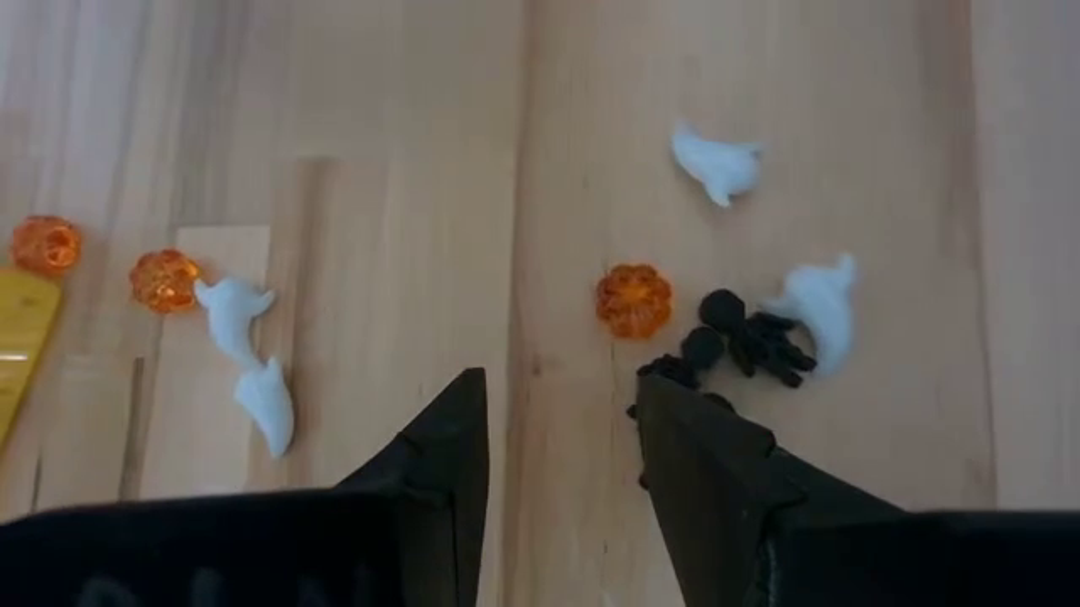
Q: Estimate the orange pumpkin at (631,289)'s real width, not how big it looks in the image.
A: In reality, the orange pumpkin at (631,289) is 2.2 cm wide.
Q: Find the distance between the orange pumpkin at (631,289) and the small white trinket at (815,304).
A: Between the orange pumpkin at (631,289) and the small white trinket at (815,304), the distance is 5.1 cm.
